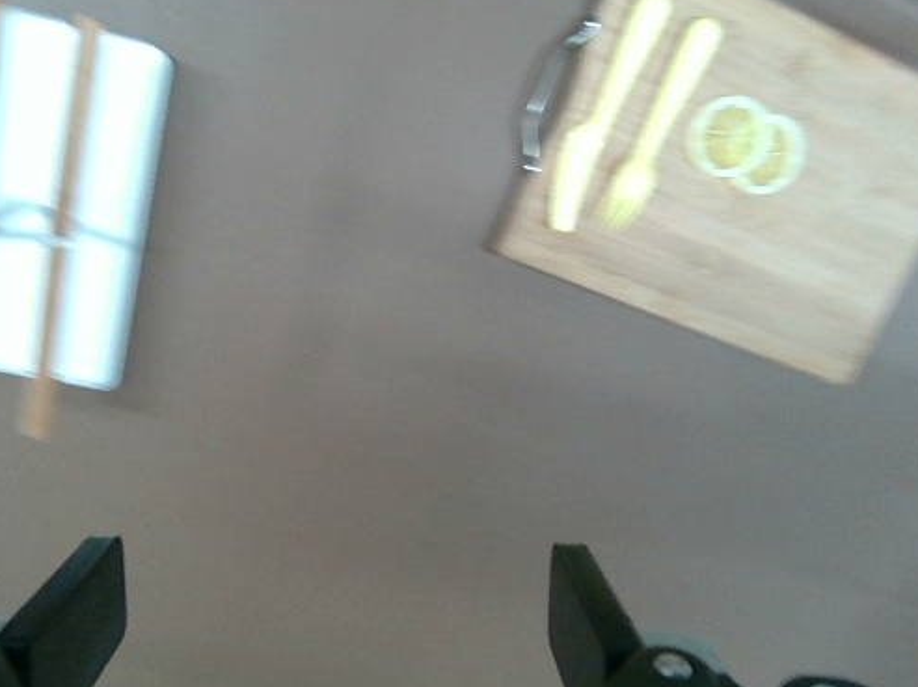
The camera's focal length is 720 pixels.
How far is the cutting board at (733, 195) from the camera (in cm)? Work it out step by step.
Actual size ≈ 24.5 cm
Opposite edges: (678, 324), (809, 18)
Size in pixels = √((809 - 678)² + (324 - 18)²) = 333 px
Distance = focal length · actual size / size in pixels = 720 · 24.5 / 333 = 53.0 cm
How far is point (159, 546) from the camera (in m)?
0.567
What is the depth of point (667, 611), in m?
0.653
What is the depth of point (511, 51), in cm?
51.2
